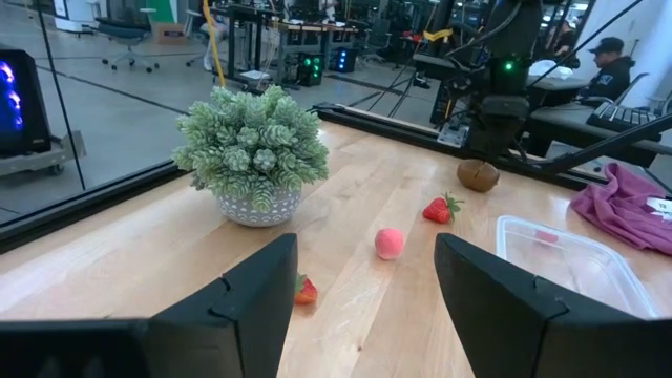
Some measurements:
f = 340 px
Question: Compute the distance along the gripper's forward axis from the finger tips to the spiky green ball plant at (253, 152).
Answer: 20.8 cm forward.

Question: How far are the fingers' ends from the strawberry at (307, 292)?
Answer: Approximately 18.7 cm.

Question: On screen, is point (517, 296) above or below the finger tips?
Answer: Below.

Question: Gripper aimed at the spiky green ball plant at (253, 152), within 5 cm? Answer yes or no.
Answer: no

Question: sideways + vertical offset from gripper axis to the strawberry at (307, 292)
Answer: 3.7 cm left, 11.9 cm down.

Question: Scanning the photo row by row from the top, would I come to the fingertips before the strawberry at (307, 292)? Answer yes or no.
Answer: Yes.

